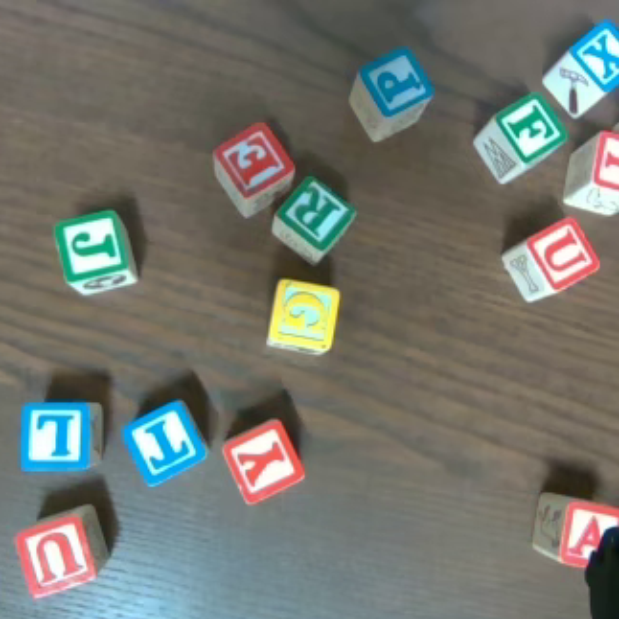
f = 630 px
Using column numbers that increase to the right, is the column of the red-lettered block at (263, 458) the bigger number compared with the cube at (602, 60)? no
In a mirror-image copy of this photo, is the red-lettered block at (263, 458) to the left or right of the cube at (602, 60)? right
